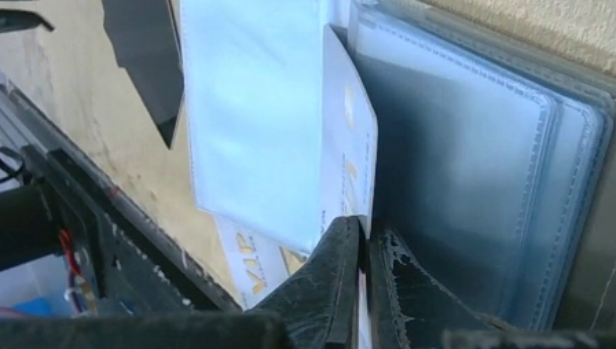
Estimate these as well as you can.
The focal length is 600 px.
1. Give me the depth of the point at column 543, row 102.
11 centimetres
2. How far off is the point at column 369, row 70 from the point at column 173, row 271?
24 centimetres
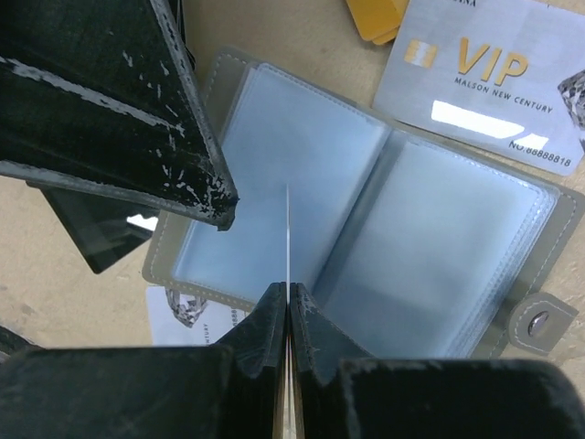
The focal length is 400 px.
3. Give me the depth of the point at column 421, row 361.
3 centimetres
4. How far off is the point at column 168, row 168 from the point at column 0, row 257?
18 centimetres
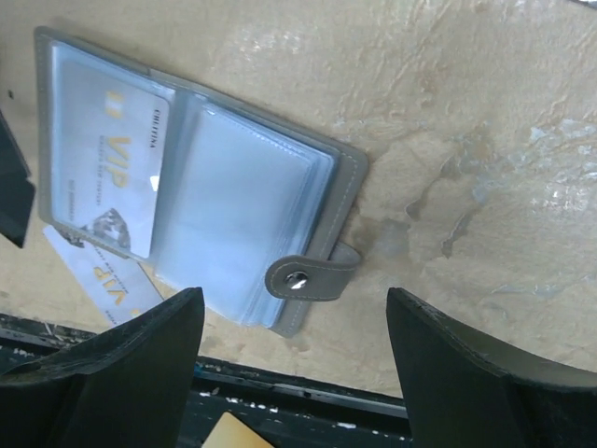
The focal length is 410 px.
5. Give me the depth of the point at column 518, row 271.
16 centimetres
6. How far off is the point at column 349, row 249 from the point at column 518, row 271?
7 centimetres
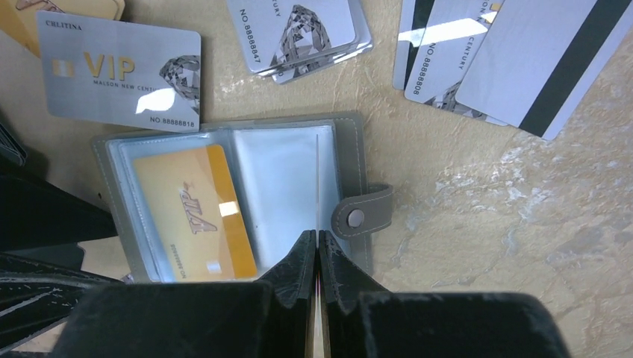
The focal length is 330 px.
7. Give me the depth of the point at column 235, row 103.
18 centimetres
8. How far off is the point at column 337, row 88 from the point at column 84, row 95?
14 centimetres
